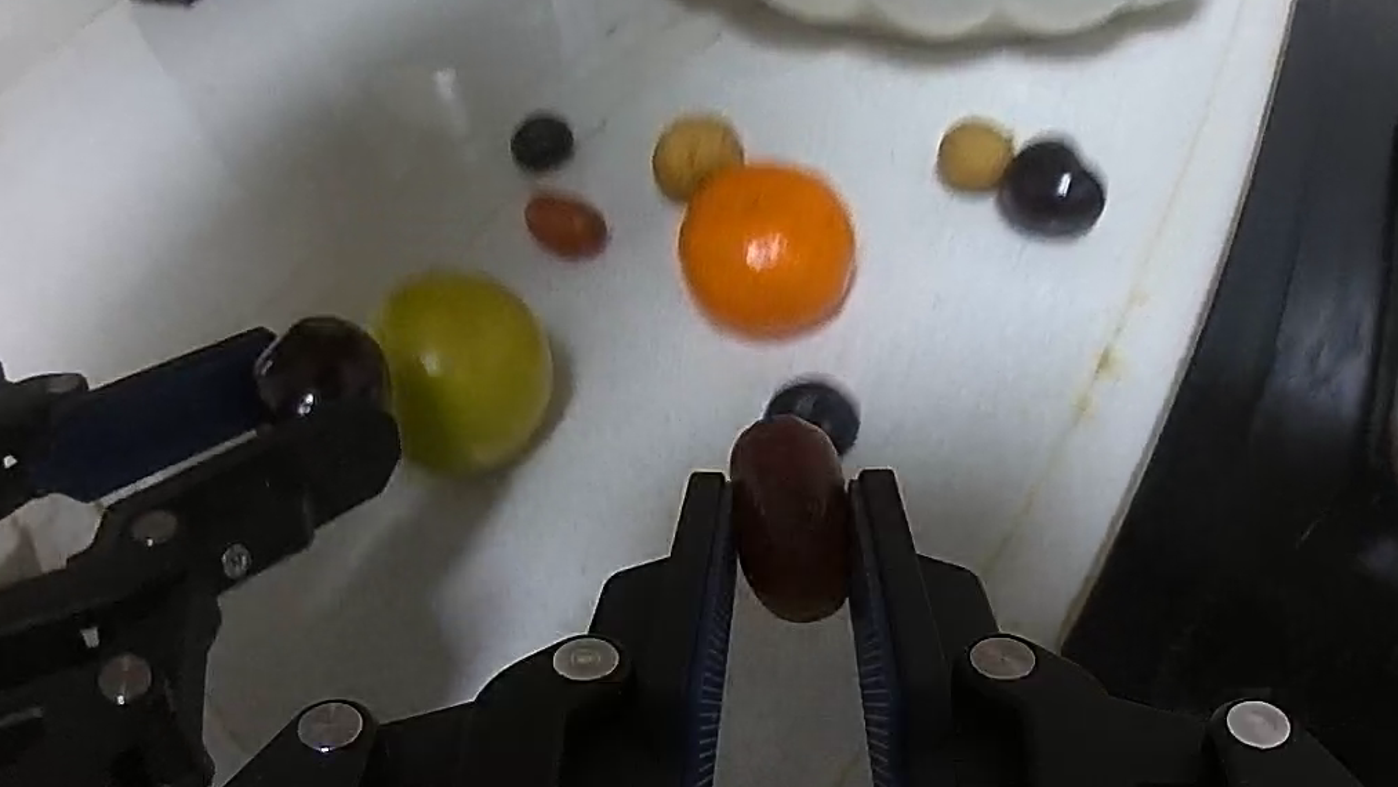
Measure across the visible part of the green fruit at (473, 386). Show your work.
Actual span ~ 4.8 cm
Opposite edges: (445, 269), (495, 471)
Apparent span = sqrt((495 - 445)**2 + (471 - 269)**2) = 208 px
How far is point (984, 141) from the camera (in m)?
0.239
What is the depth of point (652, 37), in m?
0.339
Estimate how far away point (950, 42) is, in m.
0.311
